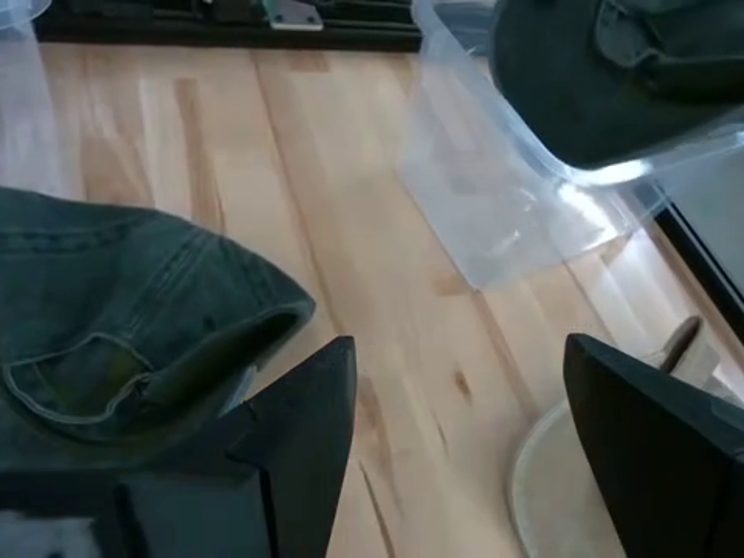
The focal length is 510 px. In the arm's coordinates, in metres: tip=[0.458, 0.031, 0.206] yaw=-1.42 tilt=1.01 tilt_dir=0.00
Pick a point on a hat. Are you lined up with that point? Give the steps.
Hat: at (103, 332)
Spot straight below the gripper: (354, 531)
Gap right in the image ≈ -0.150 m
Gap up in the image ≈ 0.086 m
Image right, in the arm's axes = (cos(yaw), sin(yaw)) = (cos(-1.42), sin(-1.42)) = (0.150, -0.989)
Image up, in the arm's axes = (-sin(yaw), cos(yaw)) = (0.989, 0.150)
Move = gap right × image right + gap up × image up = -0.150 × (0.150, -0.989) + 0.086 × (0.989, 0.150) = (0.063, 0.161) m
New position = tip + move = (0.458, 0.031) + (0.063, 0.161) = (0.521, 0.192) m
Distance to move = √(0.063² + 0.161²) = 0.173 m
Lined up (within 0.02 m)? 0.173 ≥ 0.02, so no
